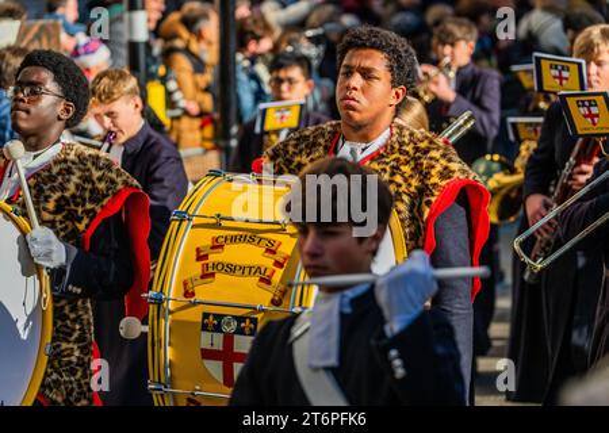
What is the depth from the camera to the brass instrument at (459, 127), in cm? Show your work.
Edge pixels: (444, 140), (472, 113)
Actual span across the line of sight ≈ 16.6 cm
Span in pixels = √((472 − 444)² + (140 − 113)²) = 39 px
Focal length ≈ 3430 px
Depth = focal length × actual span / span in pixels = 3430 × 16.6 / 39 = 1459.9 cm
